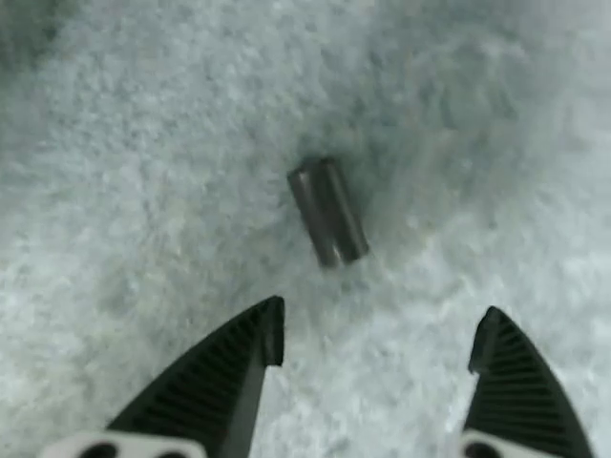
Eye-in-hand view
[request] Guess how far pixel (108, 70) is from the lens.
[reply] It's roughly 137 mm from the lens.
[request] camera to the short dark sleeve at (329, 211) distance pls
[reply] 145 mm, roughly.
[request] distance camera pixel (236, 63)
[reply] The depth is 142 mm.
